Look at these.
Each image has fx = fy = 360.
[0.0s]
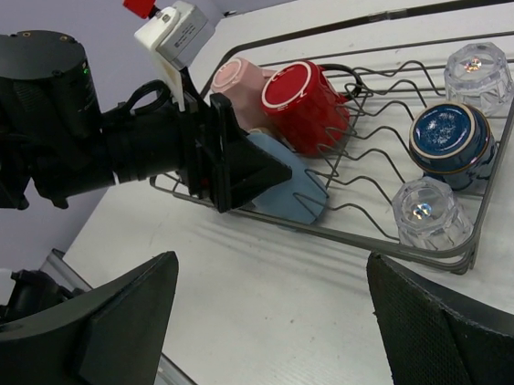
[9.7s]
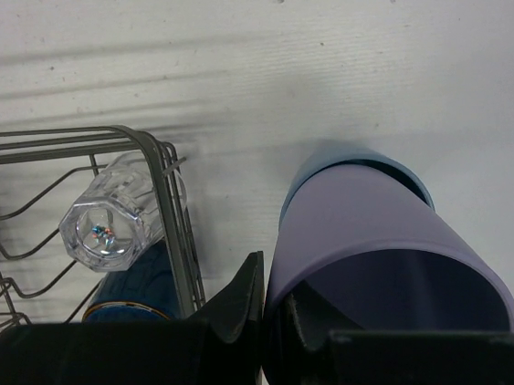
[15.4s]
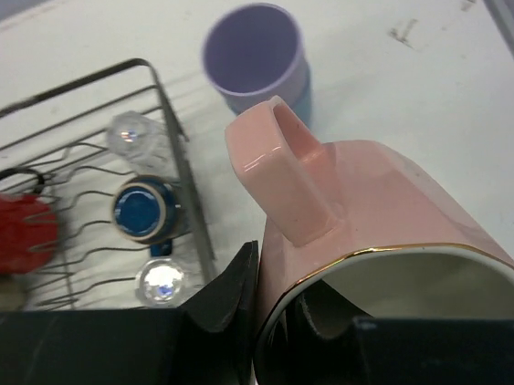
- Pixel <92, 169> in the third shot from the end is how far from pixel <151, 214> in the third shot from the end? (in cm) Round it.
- 39 cm
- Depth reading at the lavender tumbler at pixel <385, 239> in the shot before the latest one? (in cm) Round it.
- 10 cm
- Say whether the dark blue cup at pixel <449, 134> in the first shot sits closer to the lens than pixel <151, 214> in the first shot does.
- Yes
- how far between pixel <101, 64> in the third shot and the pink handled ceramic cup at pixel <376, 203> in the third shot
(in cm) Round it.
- 48 cm
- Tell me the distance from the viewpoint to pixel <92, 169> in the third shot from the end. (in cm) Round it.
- 28 cm
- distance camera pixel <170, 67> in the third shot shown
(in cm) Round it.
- 46 cm
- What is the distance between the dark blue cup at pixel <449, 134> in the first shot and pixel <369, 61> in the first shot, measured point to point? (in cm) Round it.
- 28 cm
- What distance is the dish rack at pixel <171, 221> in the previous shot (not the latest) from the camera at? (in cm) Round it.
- 18 cm
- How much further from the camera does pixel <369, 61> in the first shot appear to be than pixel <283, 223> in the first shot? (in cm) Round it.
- 11 cm
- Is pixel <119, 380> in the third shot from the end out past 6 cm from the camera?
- Yes
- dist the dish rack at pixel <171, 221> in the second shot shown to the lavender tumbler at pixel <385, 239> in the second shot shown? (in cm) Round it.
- 11 cm
